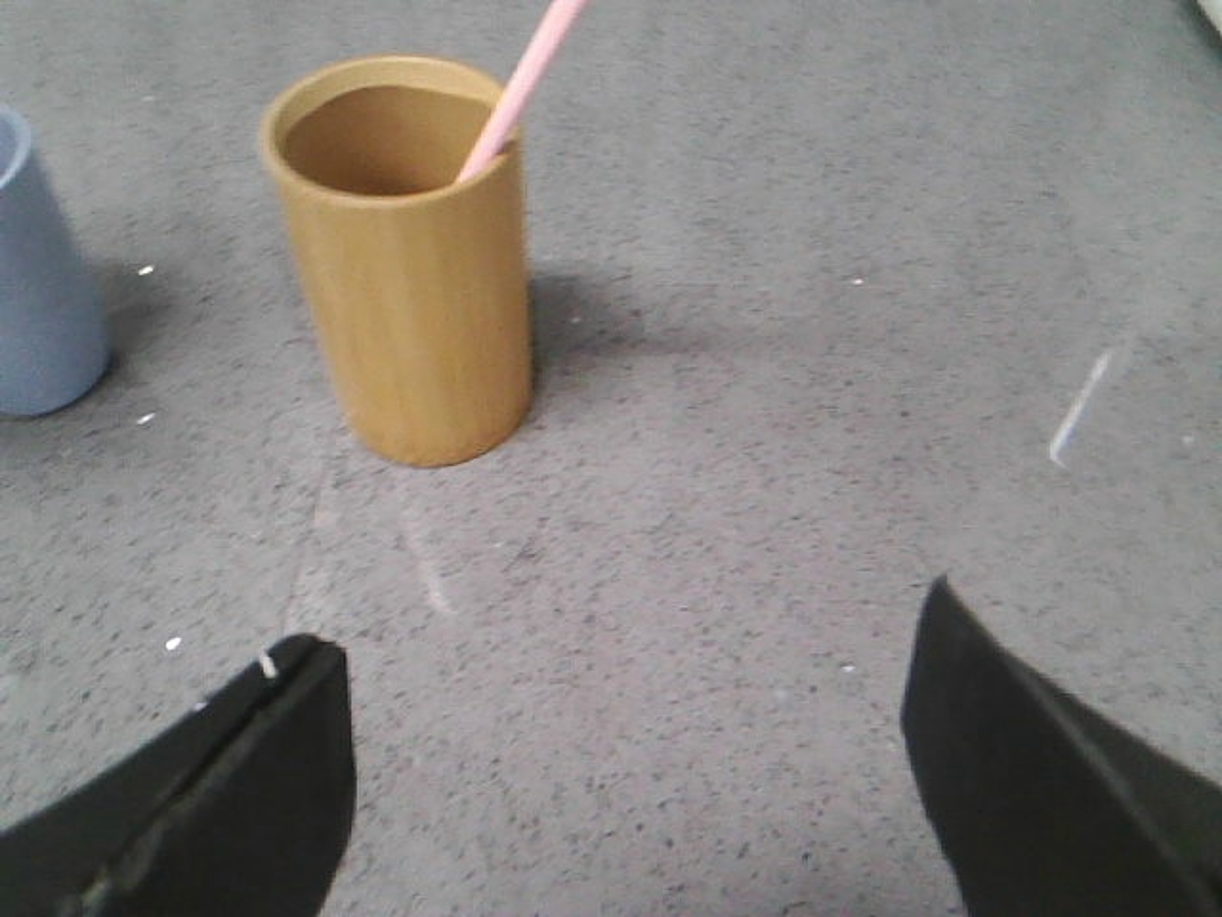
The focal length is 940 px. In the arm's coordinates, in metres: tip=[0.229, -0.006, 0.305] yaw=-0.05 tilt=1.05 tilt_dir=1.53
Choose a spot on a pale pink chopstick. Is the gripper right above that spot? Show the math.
Pale pink chopstick: pixel (520, 81)
Going straight down, the gripper lands: below the image
Offset right in the image ≈ -0.027 m
Offset up in the image ≈ 0.199 m
Image right, in the arm's axes = (cos(yaw), sin(yaw)) = (cos(-0.05), sin(-0.05)) = (0.999, -0.050)
Image up, in the arm's axes = (-sin(yaw), cos(yaw)) = (0.050, 0.999)
Move = offset right · image right + offset up · image up = -0.027 · (0.999, -0.050) + 0.199 · (0.050, 0.999) = (-0.017, 0.200) m
Goal = tip + move = (0.229, -0.006) + (-0.017, 0.200) = (0.212, 0.194) m
Distance to move = √((-0.017)² + 0.200²) = 0.201 m
Lined up (within 0.02 m)? 0.201 ≥ 0.02, so no
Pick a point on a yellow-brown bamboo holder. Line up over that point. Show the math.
Yellow-brown bamboo holder: pixel (409, 256)
Going straight down, the gripper lands: below the image
Offset right in the image ≈ -0.065 m
Offset up in the image ≈ 0.178 m
Image right, in the arm's axes = (cos(yaw), sin(yaw)) = (cos(-0.05), sin(-0.05)) = (0.999, -0.050)
Image up, in the arm's axes = (-sin(yaw), cos(yaw)) = (0.050, 0.999)
Move = offset right · image right + offset up · image up = -0.065 · (0.999, -0.050) + 0.178 · (0.050, 0.999) = (-0.056, 0.181) m
Goal = tip + move = (0.229, -0.006) + (-0.056, 0.181) = (0.173, 0.175) m
Distance to move = √((-0.056)² + 0.181²) = 0.189 m
Lined up before the move (within 0.02 m)? 0.189 ≥ 0.02, so no
